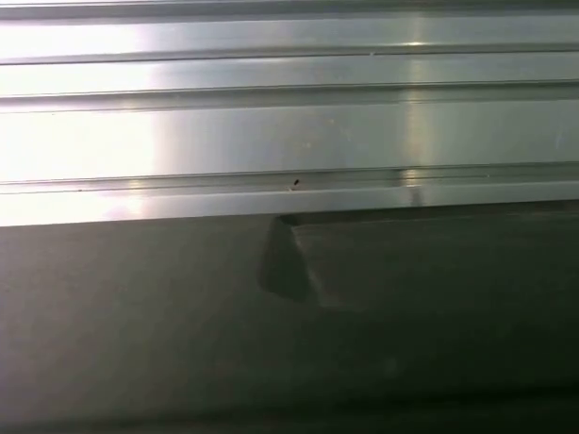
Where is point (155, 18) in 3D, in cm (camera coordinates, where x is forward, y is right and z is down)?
(17.5, -6.3, -9.3)

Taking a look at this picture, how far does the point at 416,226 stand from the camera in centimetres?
21.5

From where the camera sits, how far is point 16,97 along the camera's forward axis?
18.1 centimetres

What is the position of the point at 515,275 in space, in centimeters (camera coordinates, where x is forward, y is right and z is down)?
(19.9, 12.2, 3.1)

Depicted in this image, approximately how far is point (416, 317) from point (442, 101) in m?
0.11

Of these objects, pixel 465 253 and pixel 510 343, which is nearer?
pixel 510 343

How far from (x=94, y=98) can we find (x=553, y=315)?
250mm

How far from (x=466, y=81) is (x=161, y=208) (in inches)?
6.68

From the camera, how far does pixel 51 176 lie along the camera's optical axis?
7.59 inches

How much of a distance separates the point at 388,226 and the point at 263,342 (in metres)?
0.10

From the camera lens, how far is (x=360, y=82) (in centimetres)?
18.3

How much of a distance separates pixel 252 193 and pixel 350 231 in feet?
0.20

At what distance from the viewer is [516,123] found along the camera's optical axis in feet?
0.64

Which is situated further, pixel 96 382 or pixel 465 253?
pixel 465 253

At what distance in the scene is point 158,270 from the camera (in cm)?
19.8

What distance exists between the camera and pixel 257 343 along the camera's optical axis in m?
0.17

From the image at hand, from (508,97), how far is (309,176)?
0.11 metres

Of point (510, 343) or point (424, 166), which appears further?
point (424, 166)

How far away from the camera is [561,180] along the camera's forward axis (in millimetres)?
200

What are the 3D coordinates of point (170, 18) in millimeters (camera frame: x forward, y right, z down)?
(175, -56, -93)

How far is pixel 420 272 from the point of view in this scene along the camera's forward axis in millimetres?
201
